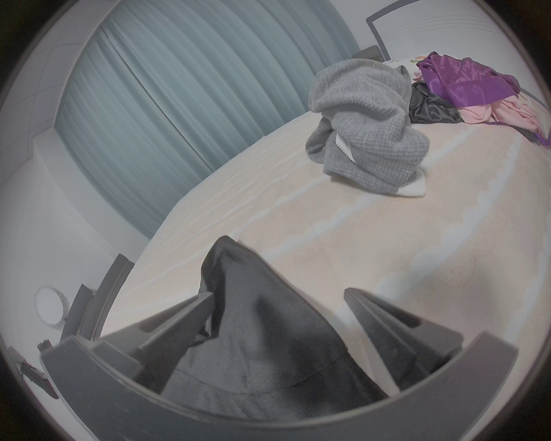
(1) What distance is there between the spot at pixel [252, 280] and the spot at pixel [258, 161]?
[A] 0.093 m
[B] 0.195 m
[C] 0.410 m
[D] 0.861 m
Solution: C
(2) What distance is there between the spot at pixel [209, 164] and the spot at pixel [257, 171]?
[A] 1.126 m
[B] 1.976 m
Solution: A
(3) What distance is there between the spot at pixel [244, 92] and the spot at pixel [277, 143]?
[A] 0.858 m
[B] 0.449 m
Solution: A
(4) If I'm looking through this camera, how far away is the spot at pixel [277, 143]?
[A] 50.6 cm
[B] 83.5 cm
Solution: A
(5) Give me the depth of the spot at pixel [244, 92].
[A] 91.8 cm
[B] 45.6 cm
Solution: A
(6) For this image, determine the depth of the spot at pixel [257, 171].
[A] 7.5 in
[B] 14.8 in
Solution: B
